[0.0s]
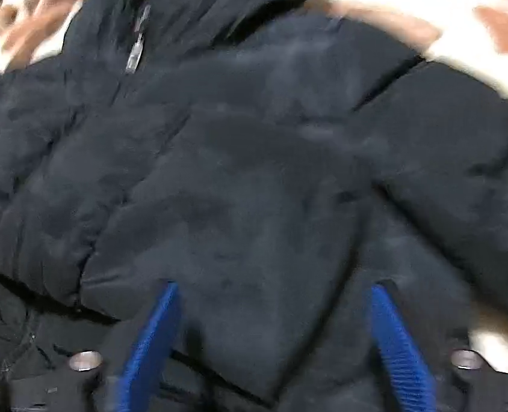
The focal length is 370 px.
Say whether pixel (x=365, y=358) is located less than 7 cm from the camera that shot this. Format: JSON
{"answer": false}
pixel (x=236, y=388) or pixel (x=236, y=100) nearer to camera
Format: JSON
{"answer": "pixel (x=236, y=388)"}
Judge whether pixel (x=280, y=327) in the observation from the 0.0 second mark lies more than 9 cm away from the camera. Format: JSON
{"answer": true}
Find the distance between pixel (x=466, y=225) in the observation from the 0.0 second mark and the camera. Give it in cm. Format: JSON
{"answer_cm": 14.9}
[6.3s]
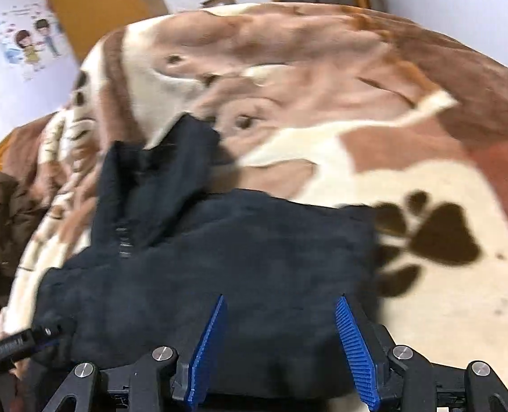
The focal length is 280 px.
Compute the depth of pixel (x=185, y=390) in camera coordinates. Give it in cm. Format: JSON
{"answer_cm": 6.0}
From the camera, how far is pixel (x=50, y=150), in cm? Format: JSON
{"answer_cm": 70.5}
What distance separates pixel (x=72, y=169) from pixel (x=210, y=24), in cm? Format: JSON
{"answer_cm": 55.6}
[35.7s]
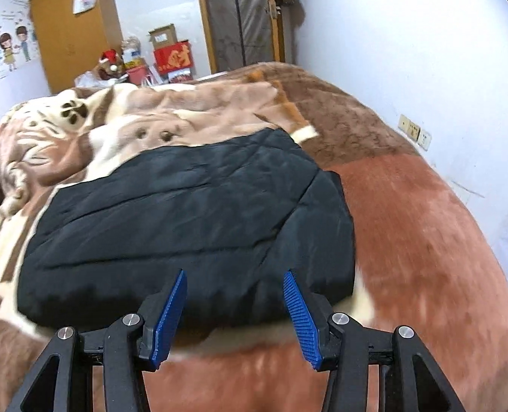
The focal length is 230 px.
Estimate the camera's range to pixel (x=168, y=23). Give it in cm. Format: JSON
{"answer_cm": 184.9}
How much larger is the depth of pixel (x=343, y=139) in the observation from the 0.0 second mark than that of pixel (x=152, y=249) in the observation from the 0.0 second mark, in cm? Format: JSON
{"answer_cm": 2.8}
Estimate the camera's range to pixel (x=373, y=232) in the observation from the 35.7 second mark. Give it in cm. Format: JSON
{"answer_cm": 29.8}
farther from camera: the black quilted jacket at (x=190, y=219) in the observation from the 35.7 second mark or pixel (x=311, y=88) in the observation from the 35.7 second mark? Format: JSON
{"answer": "pixel (x=311, y=88) in the observation from the 35.7 second mark"}
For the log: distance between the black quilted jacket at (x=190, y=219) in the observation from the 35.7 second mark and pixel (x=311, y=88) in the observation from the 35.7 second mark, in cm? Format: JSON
{"answer_cm": 63.4}
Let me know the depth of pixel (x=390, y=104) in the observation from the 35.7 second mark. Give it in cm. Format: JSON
{"answer_cm": 111.5}
